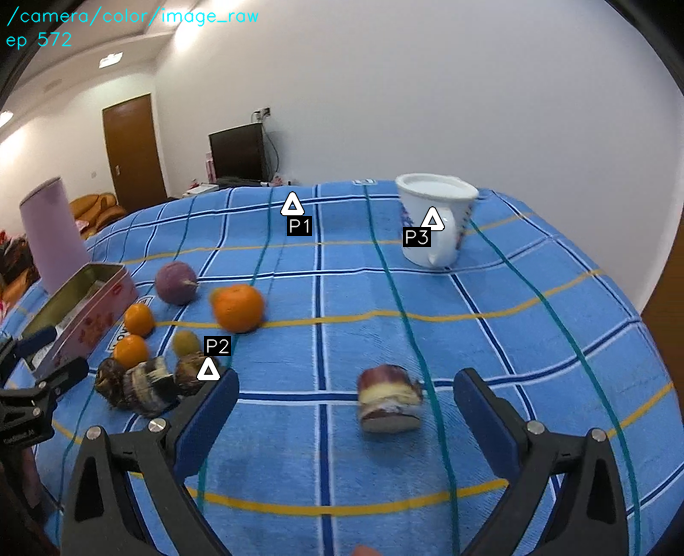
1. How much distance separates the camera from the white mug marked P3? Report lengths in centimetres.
approx. 26.3 cm
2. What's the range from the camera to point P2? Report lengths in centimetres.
approx. 17.2 cm
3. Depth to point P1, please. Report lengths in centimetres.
approx. 38.4 cm
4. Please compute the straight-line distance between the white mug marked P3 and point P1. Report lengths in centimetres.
approx. 22.1 cm
